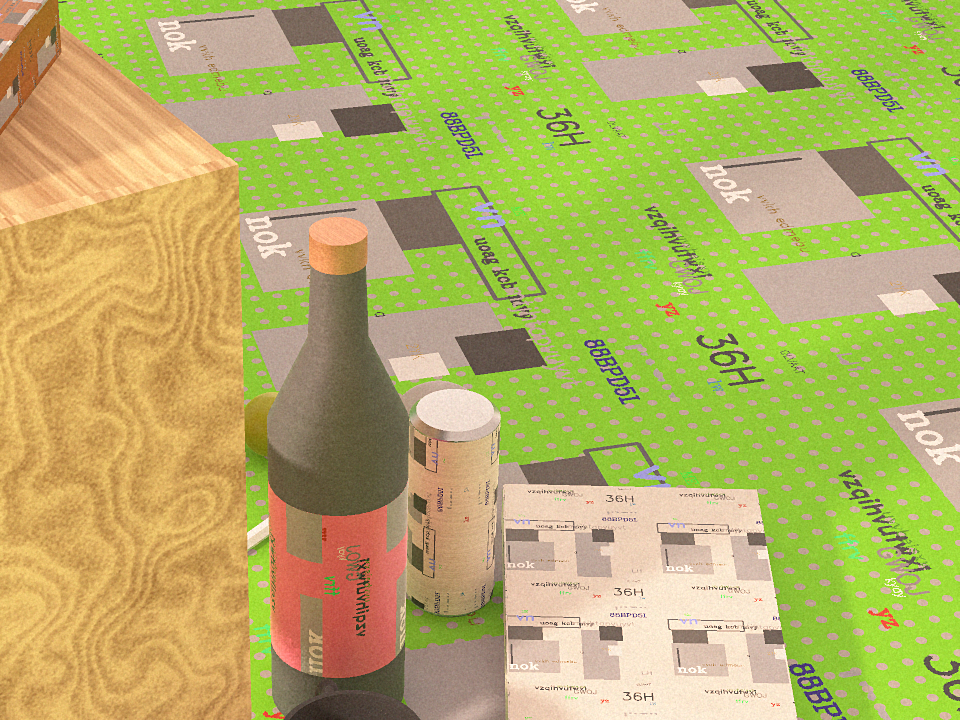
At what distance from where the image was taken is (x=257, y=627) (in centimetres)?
144.0

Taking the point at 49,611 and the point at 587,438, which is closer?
the point at 49,611

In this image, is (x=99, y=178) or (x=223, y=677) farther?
(x=223, y=677)

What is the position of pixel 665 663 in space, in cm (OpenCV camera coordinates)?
(10.6, 17.3, 138.0)

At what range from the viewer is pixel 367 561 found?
130.3 centimetres

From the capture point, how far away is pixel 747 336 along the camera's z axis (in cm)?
174.0

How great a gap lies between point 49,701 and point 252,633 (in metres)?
0.272

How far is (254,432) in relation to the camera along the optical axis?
156.7cm

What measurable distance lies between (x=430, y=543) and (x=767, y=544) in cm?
23.4

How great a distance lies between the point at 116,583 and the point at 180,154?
21.4cm

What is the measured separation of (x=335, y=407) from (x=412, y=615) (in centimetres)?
23.7

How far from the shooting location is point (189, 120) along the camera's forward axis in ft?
6.573

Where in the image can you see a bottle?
(337, 492)

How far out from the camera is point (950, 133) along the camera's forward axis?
6.651ft

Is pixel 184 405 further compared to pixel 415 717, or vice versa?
pixel 415 717

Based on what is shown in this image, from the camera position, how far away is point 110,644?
117.8 cm

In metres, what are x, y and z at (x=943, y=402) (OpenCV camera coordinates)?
(0.320, 0.029, 1.673)

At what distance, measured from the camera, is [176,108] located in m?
2.021
